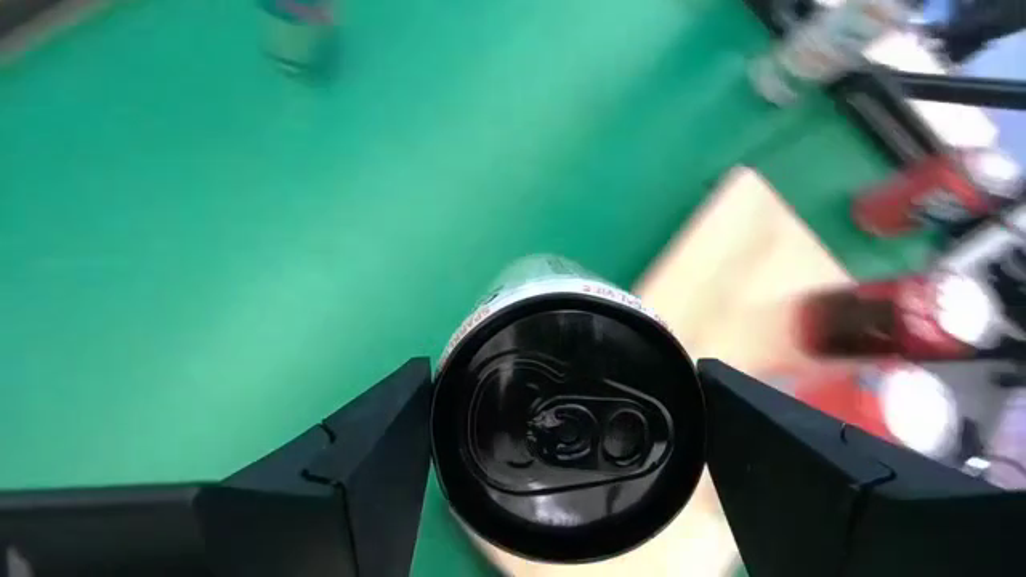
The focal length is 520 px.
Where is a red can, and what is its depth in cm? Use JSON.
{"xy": [920, 318], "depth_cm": 37.0}
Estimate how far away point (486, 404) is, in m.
0.099
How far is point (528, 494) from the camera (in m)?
0.100
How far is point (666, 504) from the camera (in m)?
0.101
